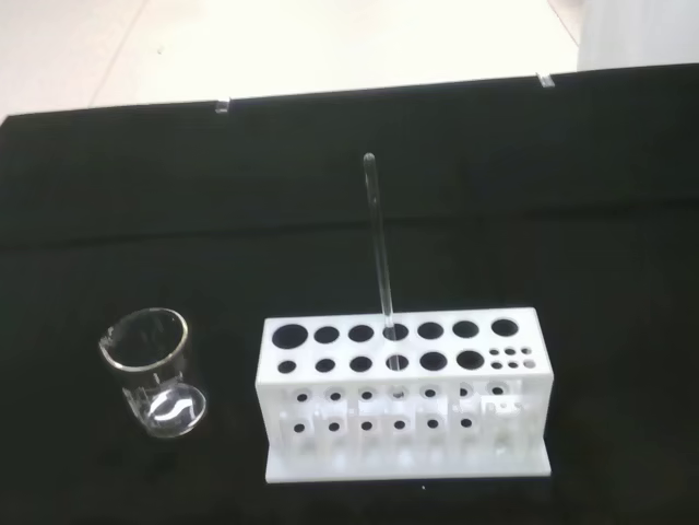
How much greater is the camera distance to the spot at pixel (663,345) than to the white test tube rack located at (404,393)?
4 inches

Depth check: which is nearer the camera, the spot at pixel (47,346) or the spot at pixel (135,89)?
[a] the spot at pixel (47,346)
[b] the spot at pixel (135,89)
[a]

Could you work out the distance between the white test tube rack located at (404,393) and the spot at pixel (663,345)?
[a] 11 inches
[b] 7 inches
[a]

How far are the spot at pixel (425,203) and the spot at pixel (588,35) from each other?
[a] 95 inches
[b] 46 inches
[b]

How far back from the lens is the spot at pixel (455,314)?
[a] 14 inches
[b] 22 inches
[b]

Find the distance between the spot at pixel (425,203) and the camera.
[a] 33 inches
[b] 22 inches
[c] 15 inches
[a]

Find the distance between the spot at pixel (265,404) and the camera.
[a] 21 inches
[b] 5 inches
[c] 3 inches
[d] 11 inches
[a]

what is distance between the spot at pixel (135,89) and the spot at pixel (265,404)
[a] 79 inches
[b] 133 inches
[a]

